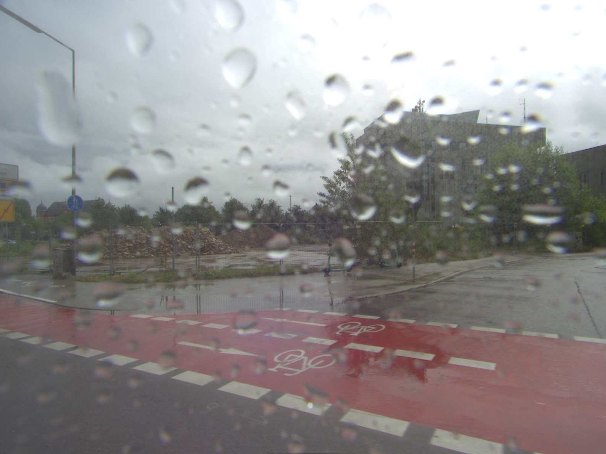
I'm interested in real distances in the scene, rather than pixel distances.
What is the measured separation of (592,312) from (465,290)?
3505 millimetres

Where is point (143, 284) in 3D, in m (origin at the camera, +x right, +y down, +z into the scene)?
(-5.58, 1.93, 13.06)

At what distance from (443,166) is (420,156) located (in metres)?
5.51

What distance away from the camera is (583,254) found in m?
23.9

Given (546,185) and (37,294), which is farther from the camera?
(546,185)

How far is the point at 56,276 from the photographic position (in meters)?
14.1

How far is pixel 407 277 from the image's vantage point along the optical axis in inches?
531

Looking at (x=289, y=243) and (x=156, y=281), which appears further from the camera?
(x=289, y=243)

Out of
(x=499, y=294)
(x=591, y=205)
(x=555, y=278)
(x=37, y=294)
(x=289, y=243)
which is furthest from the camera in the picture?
(x=289, y=243)

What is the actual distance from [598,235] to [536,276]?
749 inches

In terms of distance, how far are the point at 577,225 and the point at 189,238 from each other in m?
30.1

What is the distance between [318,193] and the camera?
1840cm

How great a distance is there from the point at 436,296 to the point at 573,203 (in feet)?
84.2

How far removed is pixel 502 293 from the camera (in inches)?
372

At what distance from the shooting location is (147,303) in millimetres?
9077

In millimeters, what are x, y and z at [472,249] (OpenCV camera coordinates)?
(9915, 1277, 21587)

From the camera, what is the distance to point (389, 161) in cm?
7423

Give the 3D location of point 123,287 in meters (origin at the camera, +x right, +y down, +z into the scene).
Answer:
(-5.66, 1.84, 11.77)

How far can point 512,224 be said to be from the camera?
93.8ft

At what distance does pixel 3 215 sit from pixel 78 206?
4.94 m

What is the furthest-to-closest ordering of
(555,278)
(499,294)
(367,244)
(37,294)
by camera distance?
1. (367,244)
2. (555,278)
3. (37,294)
4. (499,294)

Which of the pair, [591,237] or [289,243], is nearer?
[591,237]

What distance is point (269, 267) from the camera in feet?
49.9
